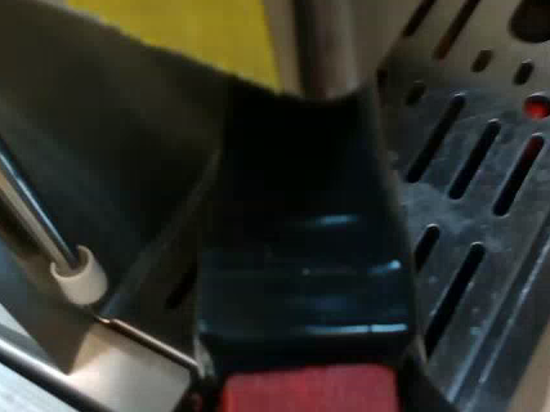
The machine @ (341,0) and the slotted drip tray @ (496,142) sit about 8.6 in from each other.
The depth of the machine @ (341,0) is 2.7 in.
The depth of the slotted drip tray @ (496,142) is 10.8 in.
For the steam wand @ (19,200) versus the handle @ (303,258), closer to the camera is the handle.
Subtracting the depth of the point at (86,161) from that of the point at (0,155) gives -1.3 in.
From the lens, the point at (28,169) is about 7.8 in away.
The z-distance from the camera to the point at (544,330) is 9.4 in.
